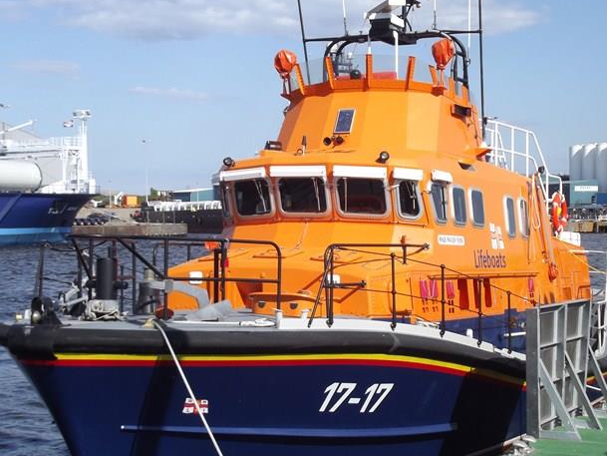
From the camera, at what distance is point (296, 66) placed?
10973 millimetres

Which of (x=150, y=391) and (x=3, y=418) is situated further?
(x=3, y=418)

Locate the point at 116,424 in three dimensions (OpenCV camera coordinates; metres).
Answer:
(-1.46, 1.53, 7.39)

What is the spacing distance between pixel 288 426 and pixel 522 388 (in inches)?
124

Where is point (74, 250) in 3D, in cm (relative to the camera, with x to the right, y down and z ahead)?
(-193, 19, 803)

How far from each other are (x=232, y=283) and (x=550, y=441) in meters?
3.30

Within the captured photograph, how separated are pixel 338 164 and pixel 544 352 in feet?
8.65

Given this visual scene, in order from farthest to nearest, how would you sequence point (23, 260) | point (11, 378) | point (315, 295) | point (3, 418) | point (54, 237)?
point (54, 237) > point (23, 260) > point (11, 378) > point (3, 418) > point (315, 295)

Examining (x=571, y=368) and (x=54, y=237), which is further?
(x=54, y=237)

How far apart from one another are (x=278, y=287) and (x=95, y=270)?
1.53 meters

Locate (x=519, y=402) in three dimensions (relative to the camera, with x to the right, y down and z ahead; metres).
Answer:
(2.28, 1.84, 9.94)

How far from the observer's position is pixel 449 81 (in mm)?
10741

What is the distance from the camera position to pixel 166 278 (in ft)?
24.7

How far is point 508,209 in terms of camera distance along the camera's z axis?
10838mm

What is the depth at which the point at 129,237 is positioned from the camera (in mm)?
7727

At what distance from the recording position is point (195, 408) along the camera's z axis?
7.39 meters

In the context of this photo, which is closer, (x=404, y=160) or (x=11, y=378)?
(x=404, y=160)

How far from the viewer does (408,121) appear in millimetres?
10077

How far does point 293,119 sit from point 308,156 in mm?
1471

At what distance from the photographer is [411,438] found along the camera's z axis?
8.58 metres

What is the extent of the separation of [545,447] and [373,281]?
209 centimetres

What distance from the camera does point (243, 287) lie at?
936cm

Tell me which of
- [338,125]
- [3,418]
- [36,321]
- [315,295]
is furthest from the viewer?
[3,418]
